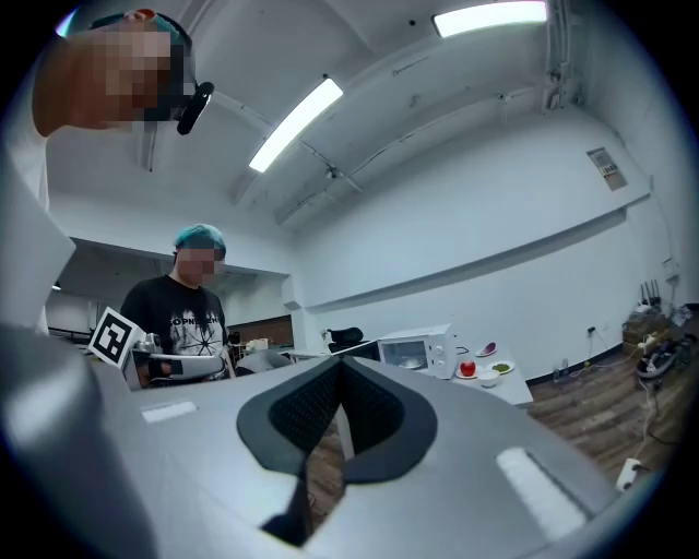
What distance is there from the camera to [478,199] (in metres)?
1.422

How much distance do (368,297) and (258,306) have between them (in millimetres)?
3542

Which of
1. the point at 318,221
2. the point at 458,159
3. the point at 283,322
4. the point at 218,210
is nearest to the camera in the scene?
the point at 458,159

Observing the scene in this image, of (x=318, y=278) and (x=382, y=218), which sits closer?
(x=382, y=218)

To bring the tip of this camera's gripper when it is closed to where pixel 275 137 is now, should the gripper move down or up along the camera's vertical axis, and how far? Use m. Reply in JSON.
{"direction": "up", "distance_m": 1.378}

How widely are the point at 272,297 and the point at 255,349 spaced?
1334 millimetres

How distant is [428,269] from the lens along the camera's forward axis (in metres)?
1.732

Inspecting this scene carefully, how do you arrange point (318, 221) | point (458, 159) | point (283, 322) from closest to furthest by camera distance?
1. point (458, 159)
2. point (318, 221)
3. point (283, 322)

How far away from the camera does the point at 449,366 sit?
0.686 metres

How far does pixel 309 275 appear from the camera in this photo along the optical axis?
9.777 ft

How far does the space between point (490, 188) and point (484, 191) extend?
0.283ft

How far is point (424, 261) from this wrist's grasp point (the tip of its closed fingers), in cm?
189.3

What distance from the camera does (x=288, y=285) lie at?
3017mm

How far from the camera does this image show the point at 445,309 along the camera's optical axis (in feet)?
5.594

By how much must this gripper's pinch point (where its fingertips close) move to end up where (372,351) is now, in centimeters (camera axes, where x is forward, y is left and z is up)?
(84.8, -16.1, -39.9)

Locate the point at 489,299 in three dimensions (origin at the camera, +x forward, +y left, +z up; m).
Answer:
(1.418, -1.495, -0.238)

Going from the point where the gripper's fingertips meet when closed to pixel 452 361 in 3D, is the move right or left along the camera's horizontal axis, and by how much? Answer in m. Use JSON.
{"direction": "right", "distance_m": 0.582}

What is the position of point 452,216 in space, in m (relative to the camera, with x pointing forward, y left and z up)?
(1.601, -1.168, 0.674)

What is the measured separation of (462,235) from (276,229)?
119.37 inches

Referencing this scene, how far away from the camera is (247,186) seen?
6.859 feet

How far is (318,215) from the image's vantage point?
118.33 inches

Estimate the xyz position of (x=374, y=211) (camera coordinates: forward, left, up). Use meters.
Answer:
(2.253, -0.376, 0.944)

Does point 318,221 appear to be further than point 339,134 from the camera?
Yes

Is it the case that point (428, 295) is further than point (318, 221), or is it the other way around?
point (318, 221)

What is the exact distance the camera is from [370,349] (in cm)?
94.4

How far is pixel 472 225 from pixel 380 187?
4.494 ft

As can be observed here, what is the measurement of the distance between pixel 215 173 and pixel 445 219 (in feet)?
10.581
